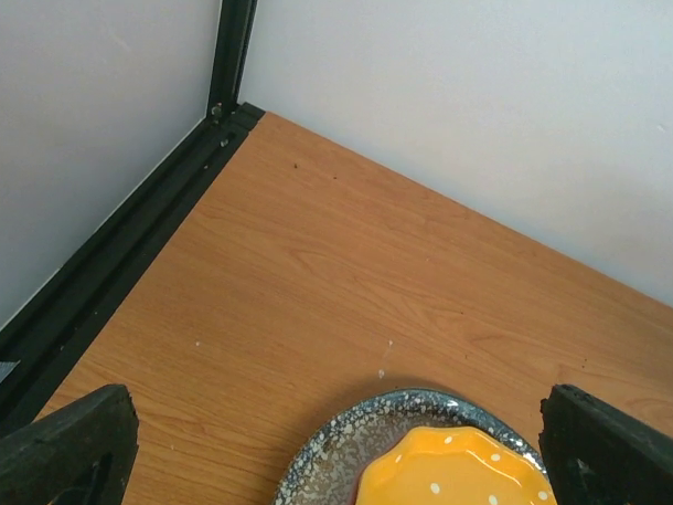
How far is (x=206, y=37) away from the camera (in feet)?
1.567

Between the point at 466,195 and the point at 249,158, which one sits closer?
the point at 249,158

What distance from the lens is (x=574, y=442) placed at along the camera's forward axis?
8.2cm

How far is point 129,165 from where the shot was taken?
43.2 cm

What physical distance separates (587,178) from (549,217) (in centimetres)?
6.9

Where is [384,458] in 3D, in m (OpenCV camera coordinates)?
(0.033, 0.140, 0.293)

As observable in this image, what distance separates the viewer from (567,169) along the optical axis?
1.715 ft

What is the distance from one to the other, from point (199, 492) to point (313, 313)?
17.0cm

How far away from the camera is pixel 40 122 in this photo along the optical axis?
28.4 centimetres

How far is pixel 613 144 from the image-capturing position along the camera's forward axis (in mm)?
488

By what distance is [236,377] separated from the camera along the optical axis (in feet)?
1.105

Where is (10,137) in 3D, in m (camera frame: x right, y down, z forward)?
(-0.204, -0.072, 0.266)

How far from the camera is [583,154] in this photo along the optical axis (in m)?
0.505

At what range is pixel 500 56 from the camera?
0.457m

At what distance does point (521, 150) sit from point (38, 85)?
1.590ft

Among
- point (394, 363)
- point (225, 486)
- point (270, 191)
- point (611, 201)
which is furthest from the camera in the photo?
point (611, 201)

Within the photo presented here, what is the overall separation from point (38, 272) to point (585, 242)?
2.078 ft

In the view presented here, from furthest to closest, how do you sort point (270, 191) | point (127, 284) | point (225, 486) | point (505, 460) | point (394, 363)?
point (270, 191)
point (394, 363)
point (127, 284)
point (505, 460)
point (225, 486)

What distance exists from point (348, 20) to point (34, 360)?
439 millimetres

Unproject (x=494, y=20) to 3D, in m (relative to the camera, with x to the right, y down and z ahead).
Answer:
(0.161, -0.235, 0.436)

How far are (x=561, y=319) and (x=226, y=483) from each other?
416 mm

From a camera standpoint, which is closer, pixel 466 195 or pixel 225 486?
pixel 225 486

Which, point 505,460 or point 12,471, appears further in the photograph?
point 505,460
